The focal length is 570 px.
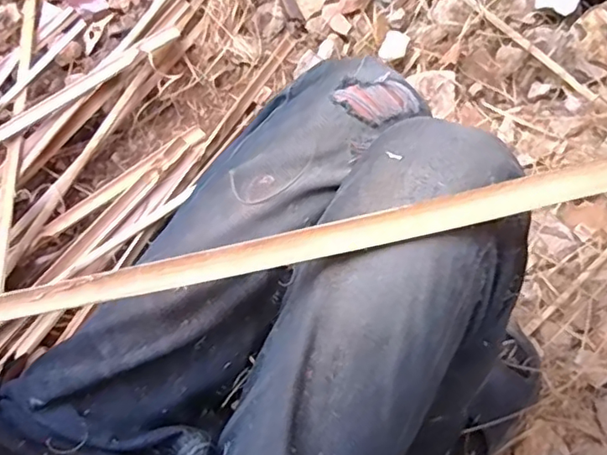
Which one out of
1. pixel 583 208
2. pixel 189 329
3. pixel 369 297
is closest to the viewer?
pixel 369 297

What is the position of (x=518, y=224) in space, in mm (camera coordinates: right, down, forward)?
(144, -2, 385)

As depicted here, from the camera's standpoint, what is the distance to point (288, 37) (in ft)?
2.955

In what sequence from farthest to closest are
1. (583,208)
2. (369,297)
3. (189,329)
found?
1. (583,208)
2. (189,329)
3. (369,297)

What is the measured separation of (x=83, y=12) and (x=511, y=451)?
0.926m

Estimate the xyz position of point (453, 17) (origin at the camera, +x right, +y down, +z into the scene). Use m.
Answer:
(0.226, -0.318, 0.867)

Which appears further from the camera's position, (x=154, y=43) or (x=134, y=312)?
(x=154, y=43)

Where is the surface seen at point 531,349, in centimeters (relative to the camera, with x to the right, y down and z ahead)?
(29.3, 15.8, 73.9)

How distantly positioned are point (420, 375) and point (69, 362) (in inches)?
11.02

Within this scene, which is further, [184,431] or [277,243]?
[184,431]

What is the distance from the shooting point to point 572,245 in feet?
2.660

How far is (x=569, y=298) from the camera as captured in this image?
2.572ft

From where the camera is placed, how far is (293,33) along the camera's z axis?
0.901m

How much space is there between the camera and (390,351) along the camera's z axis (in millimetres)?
366

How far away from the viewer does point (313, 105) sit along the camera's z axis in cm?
45.2

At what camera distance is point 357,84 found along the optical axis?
44.7 centimetres

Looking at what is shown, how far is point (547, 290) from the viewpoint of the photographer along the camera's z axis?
0.820 meters

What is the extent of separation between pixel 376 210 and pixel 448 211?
4.6 centimetres

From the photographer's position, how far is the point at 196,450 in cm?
45.1

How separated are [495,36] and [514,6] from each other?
69 millimetres

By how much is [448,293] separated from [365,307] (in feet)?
0.179

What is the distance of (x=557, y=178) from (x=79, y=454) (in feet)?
1.303

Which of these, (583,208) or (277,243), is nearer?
(277,243)
